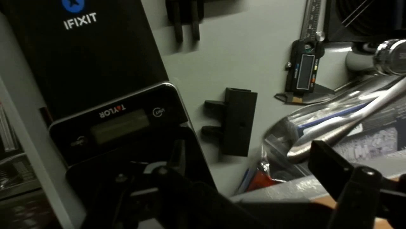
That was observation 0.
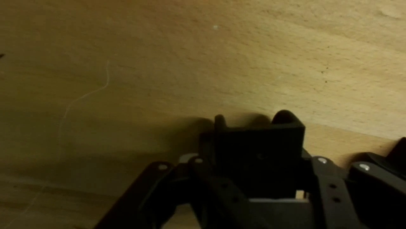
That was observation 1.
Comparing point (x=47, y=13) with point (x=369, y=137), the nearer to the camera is point (x=47, y=13).
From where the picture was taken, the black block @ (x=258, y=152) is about 12.8 cm away.
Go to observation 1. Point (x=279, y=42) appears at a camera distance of 14.3 cm.
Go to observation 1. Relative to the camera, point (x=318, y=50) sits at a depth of 14.6 cm.
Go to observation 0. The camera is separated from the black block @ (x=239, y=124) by 26.8 cm.
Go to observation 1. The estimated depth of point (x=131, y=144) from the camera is 16.9 cm.
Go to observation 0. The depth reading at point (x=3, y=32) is 24.2 cm.
